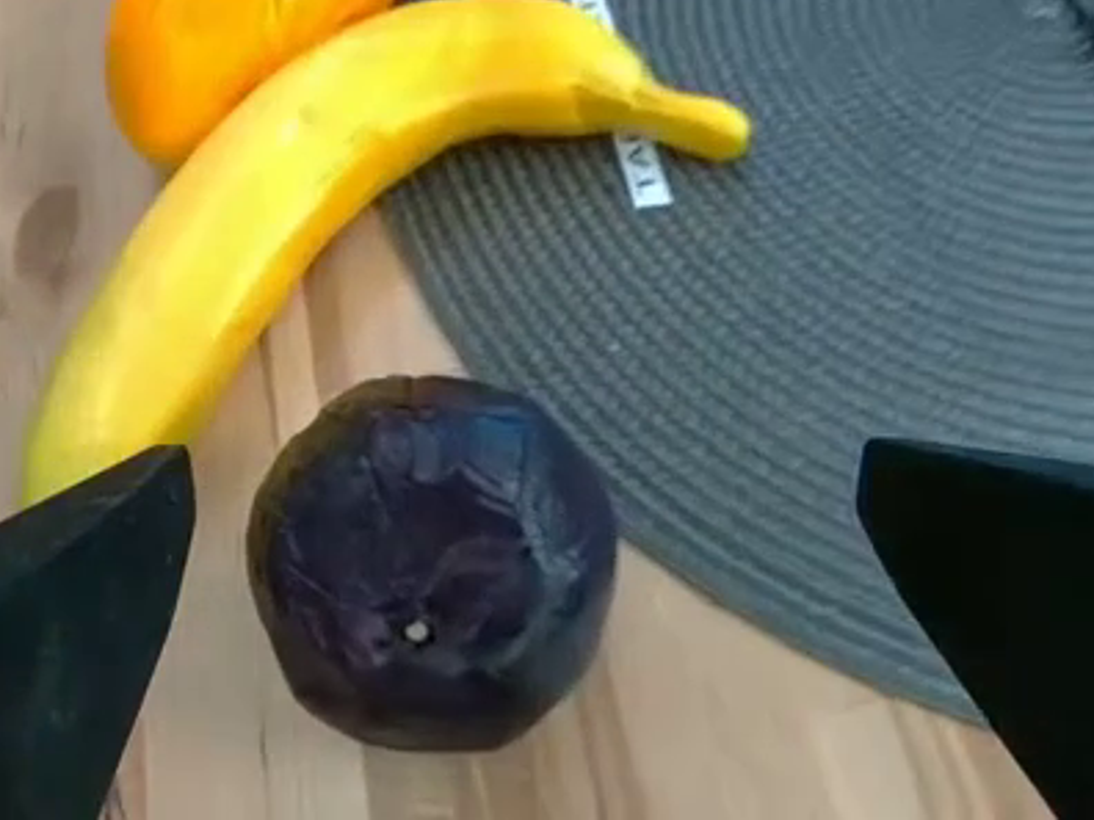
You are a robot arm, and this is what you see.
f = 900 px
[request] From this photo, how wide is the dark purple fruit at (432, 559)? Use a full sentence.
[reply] The dark purple fruit at (432, 559) is approximately 6.2 centimeters in width.
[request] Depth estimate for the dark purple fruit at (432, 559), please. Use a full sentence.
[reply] The camera sees the dark purple fruit at (432, 559) at a depth of 14.0 centimeters.
